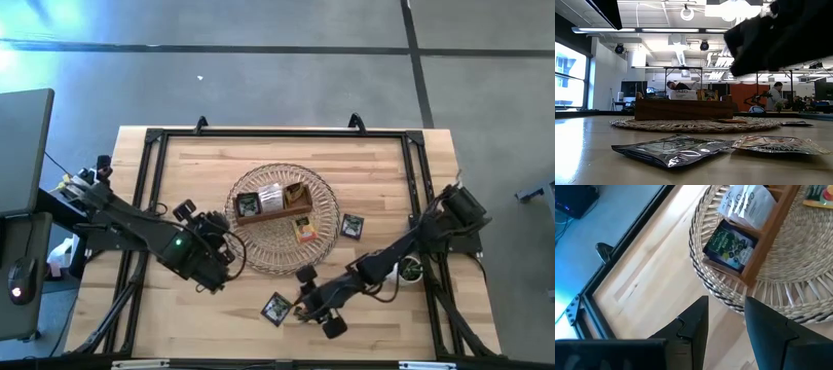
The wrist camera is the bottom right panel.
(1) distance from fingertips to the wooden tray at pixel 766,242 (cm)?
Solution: 20.7 cm
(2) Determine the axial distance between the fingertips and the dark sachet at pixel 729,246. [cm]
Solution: 18.7 cm
